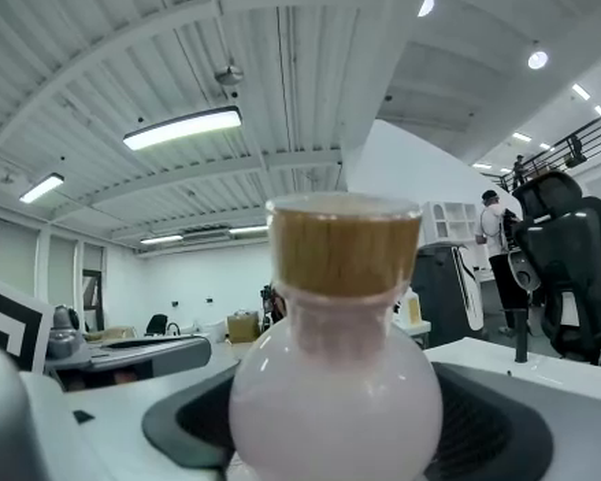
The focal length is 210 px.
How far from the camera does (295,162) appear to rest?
2.652 metres

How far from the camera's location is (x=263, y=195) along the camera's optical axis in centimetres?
385.7

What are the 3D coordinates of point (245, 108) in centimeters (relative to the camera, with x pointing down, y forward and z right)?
(-125.9, 185.0, -55.1)

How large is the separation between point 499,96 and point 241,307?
9.285m

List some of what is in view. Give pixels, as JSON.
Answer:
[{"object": "cork", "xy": [344, 250]}, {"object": "bottle", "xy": [333, 417]}, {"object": "white desk", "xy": [535, 367]}]

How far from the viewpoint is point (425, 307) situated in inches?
56.20

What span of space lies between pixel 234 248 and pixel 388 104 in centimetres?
596.9

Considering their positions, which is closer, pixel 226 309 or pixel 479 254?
pixel 479 254

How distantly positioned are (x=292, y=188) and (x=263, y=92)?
204.4 centimetres

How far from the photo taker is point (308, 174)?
330.4 centimetres

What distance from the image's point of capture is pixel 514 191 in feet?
2.129

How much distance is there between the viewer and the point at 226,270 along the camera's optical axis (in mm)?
5224

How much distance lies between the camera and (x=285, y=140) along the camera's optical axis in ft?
8.100

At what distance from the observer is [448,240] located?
8.546 feet

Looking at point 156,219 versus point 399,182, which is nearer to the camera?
point 399,182

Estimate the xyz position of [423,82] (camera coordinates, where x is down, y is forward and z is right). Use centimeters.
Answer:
(-443.9, 436.9, 315.0)

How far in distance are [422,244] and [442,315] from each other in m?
1.817
